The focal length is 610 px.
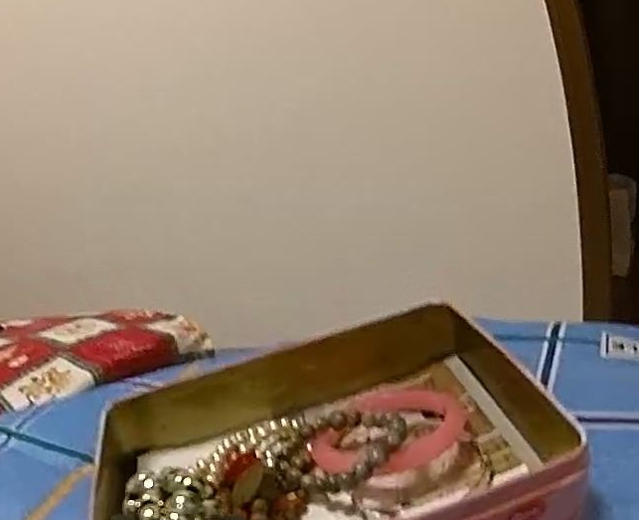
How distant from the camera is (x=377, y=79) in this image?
129.1 cm

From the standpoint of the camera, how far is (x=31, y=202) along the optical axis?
1.689 meters

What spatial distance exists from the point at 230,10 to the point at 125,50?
0.301 meters

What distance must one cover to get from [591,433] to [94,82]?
1501mm

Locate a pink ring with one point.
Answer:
(399, 439)

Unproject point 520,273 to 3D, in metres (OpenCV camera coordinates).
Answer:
(0.463, 0.015, 1.352)

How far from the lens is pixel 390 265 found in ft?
4.729

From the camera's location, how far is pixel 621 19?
229.3 centimetres

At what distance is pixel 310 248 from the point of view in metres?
1.486

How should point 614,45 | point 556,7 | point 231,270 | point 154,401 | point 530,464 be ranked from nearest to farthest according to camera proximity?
point 530,464 < point 154,401 < point 556,7 < point 231,270 < point 614,45

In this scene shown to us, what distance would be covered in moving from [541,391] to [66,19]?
156.2cm

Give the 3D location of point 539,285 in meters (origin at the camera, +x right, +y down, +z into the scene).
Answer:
(0.510, 0.040, 1.347)

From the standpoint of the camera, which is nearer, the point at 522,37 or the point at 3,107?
the point at 522,37

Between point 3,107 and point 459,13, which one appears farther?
point 3,107

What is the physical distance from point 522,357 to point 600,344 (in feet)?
0.175

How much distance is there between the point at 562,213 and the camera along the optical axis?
127.3cm

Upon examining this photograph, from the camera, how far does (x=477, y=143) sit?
1277mm

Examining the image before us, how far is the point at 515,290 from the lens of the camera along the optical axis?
1.370 m
